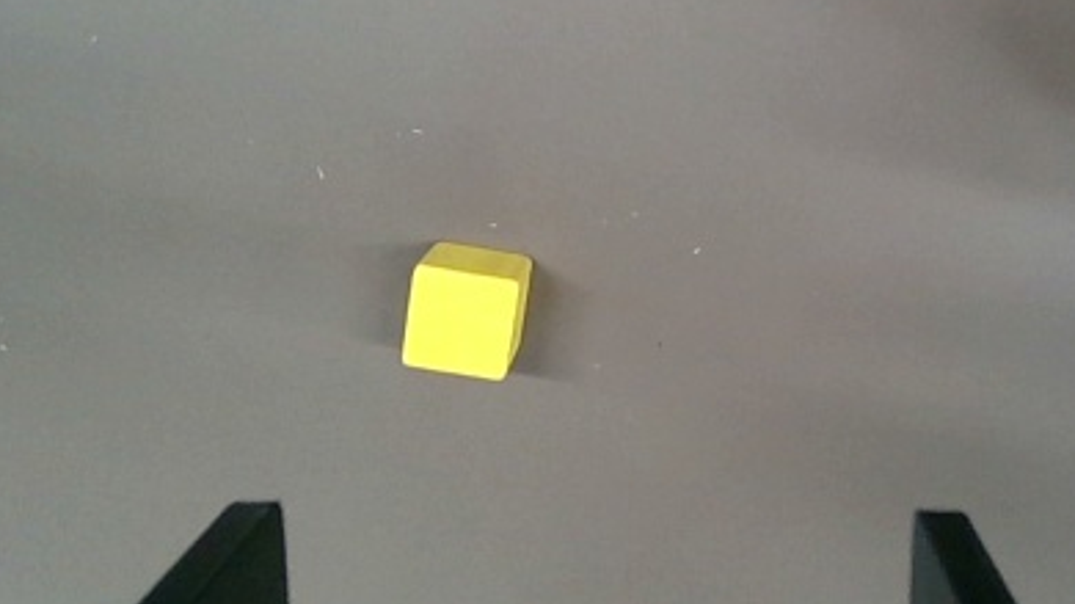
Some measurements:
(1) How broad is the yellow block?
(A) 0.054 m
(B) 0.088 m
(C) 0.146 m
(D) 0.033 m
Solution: A
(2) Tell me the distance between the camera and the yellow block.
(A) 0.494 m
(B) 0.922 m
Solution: A
